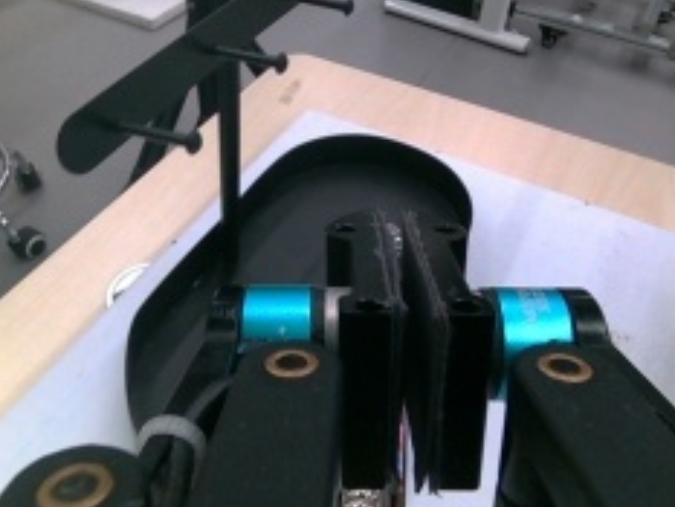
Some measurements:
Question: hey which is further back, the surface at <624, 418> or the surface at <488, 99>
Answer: The surface at <488, 99>.

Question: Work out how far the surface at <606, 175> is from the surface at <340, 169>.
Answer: Approximately 24.1cm.

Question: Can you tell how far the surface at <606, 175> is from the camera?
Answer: I'd estimate 55.4cm.

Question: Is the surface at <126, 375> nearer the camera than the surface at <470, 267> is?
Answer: yes

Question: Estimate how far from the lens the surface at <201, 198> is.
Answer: Depth: 50.1cm.

